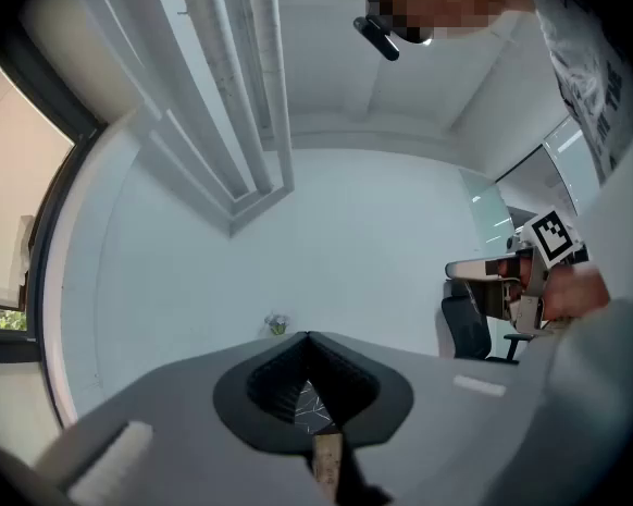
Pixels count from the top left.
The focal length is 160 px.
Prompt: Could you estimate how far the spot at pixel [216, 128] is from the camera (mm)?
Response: 719

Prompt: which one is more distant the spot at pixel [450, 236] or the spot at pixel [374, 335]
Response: spot at pixel [450, 236]

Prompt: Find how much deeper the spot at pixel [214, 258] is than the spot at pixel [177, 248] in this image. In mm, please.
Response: 356

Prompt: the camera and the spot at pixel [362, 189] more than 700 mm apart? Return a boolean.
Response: True

